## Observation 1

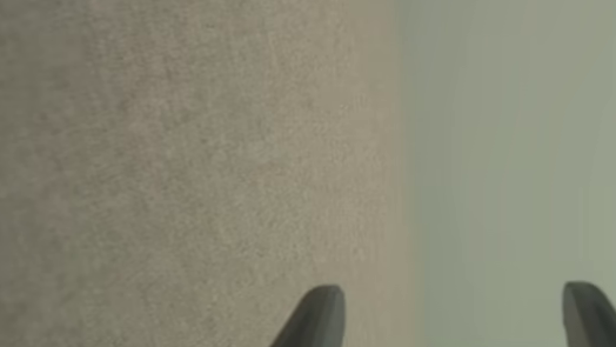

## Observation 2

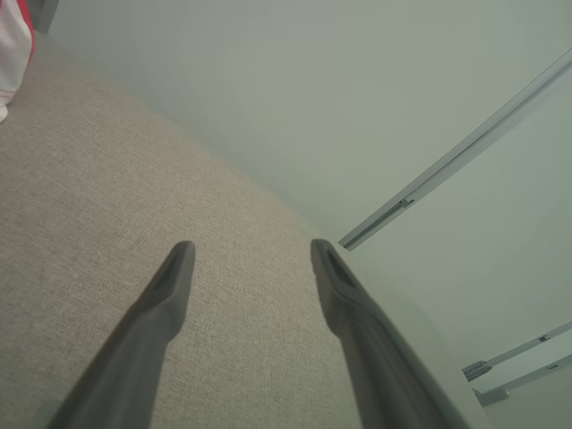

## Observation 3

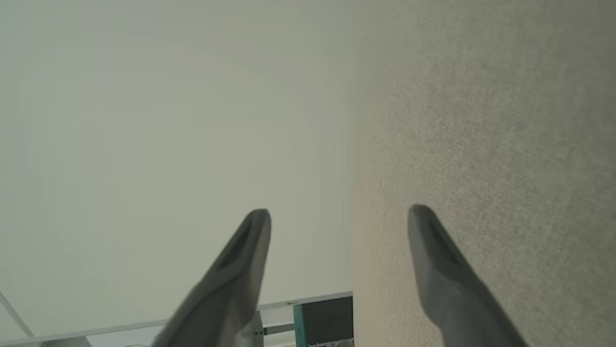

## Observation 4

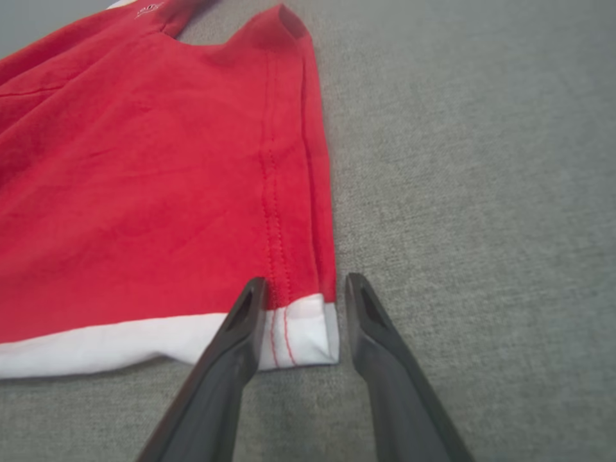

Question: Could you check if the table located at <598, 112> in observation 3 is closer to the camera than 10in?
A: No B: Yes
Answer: B

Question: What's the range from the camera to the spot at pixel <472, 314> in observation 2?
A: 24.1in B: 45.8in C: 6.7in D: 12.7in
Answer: B

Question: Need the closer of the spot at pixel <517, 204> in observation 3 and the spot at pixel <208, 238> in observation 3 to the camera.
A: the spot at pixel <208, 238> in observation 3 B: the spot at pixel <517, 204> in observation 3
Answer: B

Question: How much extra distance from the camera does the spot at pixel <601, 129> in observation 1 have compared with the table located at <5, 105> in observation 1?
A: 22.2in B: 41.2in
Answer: A

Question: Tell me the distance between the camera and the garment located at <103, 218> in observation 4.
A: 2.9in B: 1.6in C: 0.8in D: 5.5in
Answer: D

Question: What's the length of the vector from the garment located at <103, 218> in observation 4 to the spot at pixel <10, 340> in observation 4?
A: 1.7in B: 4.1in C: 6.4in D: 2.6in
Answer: D

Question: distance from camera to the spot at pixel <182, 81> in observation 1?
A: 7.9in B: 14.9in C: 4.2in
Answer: A

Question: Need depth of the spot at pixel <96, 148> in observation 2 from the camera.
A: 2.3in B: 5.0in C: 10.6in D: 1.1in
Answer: C

